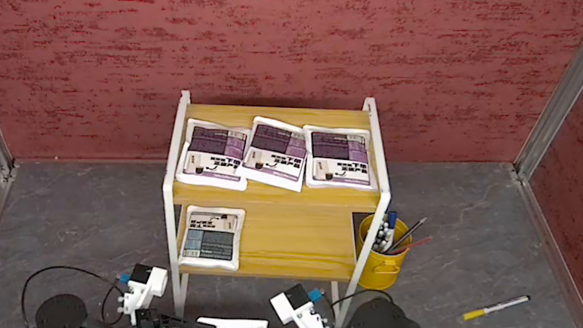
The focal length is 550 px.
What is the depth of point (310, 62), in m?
1.06
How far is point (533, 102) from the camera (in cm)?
114.5
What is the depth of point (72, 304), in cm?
63.7
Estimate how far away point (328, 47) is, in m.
1.04
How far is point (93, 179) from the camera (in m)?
1.21
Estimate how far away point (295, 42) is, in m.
1.03
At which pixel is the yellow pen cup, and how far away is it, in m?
(391, 237), 0.987 m
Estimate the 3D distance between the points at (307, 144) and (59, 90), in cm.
60.2
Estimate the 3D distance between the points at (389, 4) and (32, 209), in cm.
81.6
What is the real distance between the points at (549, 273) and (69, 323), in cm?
91.4
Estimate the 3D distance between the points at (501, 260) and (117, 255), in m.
0.76
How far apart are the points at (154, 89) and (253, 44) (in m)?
0.22
